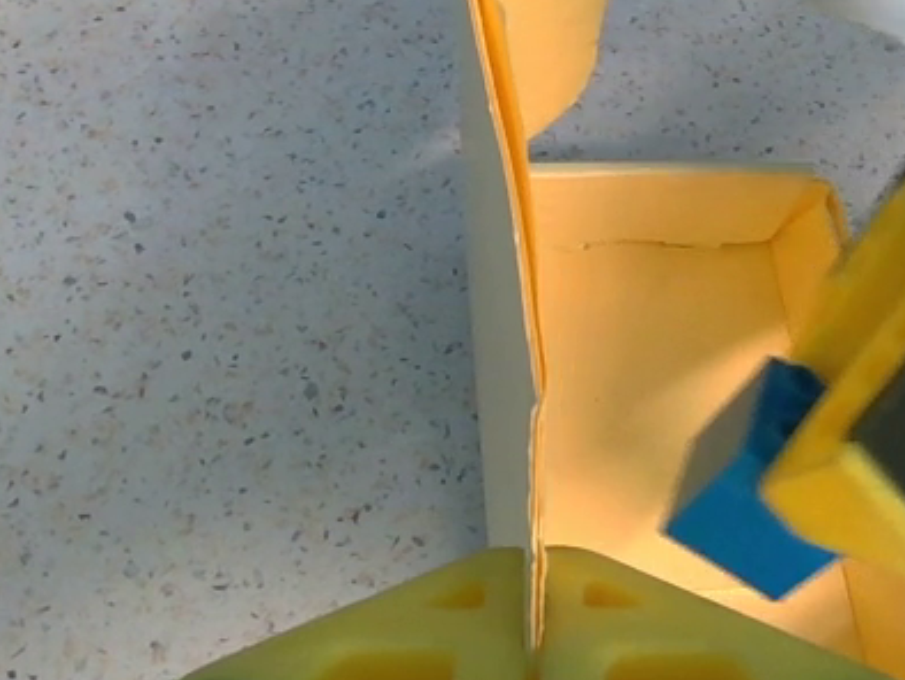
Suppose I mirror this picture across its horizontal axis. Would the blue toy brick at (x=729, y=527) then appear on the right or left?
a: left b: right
b: right
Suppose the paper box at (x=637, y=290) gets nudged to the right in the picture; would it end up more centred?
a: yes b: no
b: no
